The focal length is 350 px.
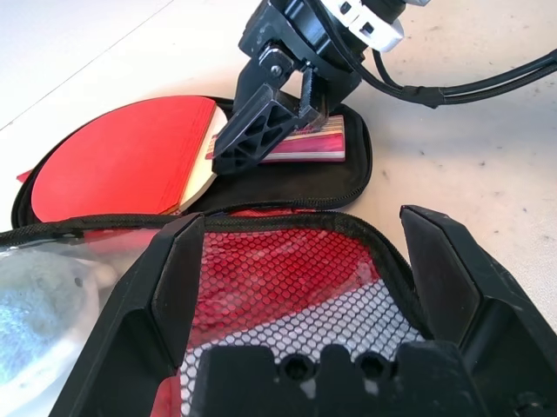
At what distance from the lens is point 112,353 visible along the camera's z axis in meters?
0.07

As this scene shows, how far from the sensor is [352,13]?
0.528 ft

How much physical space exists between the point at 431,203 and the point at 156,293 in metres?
0.16

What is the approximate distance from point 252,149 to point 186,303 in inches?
4.68

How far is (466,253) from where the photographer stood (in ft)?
0.28

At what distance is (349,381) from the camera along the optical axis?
58mm

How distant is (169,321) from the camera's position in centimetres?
8.4

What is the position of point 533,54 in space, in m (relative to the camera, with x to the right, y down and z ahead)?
(0.194, -0.119, 0.260)

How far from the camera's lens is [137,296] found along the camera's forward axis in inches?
3.06

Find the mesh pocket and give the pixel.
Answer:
(260, 270)

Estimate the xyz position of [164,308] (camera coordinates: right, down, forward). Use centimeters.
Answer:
(-2.7, 2.4, 8.2)

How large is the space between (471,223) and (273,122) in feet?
0.38

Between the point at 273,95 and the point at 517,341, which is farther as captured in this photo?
the point at 273,95

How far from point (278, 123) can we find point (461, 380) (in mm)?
152

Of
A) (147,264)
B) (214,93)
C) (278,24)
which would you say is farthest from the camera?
(214,93)

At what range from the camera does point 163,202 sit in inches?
7.89

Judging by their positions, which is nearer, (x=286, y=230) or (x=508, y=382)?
(x=508, y=382)

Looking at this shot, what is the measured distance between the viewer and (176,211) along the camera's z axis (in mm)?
199
